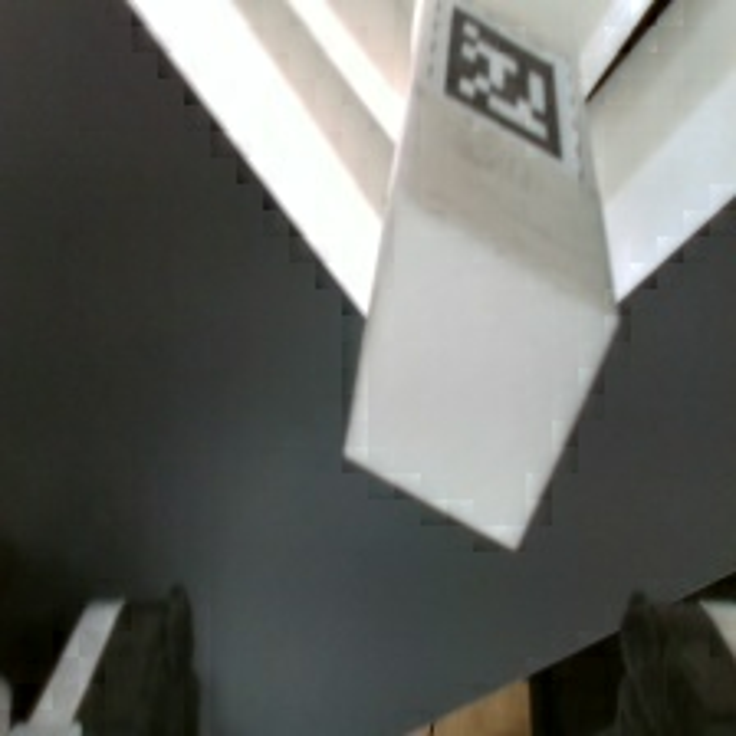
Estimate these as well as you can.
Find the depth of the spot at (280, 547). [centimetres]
29.1 centimetres.
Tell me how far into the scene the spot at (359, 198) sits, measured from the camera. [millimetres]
152 millimetres.
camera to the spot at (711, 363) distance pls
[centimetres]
19.7 centimetres.
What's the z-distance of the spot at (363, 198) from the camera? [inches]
6.0 inches.
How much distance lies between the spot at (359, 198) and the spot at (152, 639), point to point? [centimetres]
9.5 centimetres.
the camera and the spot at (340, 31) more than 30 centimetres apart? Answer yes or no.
No.
